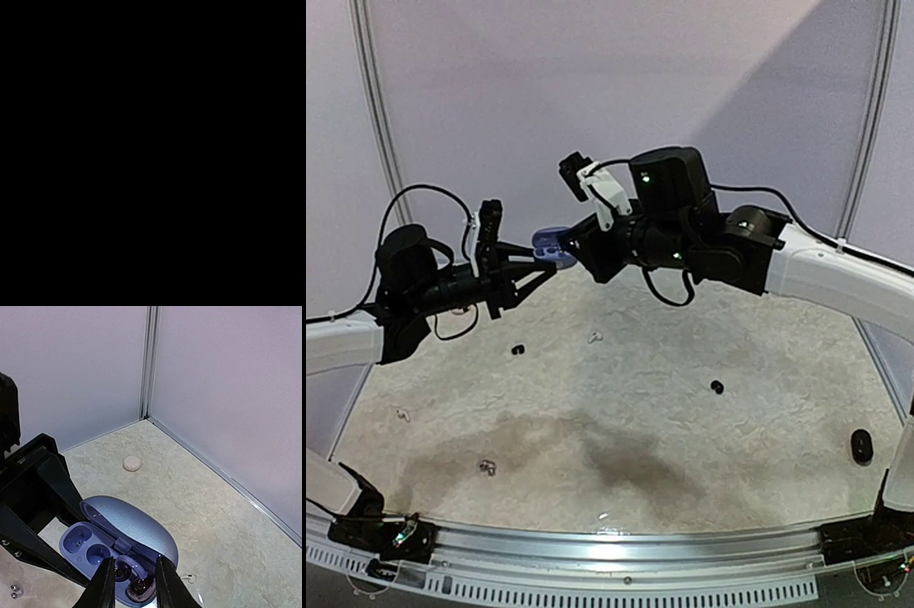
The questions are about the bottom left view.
In a straight line, how far is the purple hooked earbud at [132, 564] from the fingertips? Roughly is fine. 1cm.
